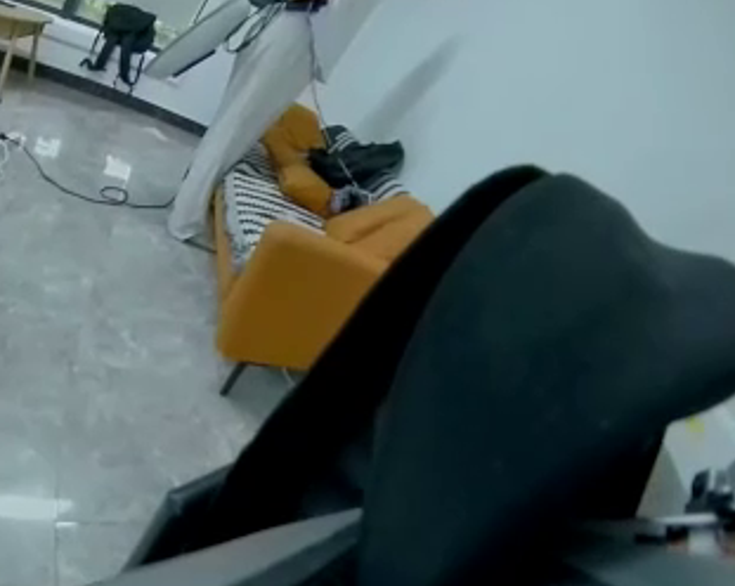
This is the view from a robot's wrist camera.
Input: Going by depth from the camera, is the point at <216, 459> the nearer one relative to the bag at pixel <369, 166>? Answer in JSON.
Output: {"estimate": true}
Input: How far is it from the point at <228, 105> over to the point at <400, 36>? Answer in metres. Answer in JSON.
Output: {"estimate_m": 1.34}
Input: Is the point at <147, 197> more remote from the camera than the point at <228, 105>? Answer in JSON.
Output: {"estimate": true}
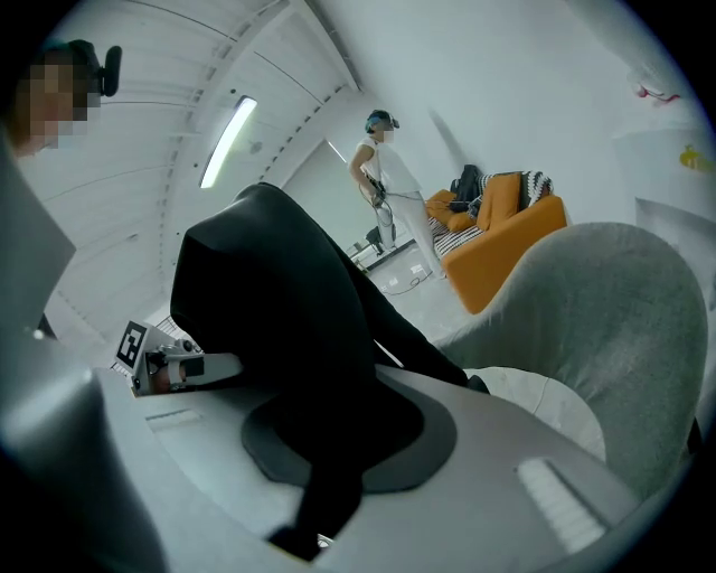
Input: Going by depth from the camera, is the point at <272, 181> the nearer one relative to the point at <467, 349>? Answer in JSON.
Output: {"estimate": false}
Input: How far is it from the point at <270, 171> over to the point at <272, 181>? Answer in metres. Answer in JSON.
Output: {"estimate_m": 0.22}
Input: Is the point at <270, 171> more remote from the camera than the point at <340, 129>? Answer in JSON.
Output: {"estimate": true}
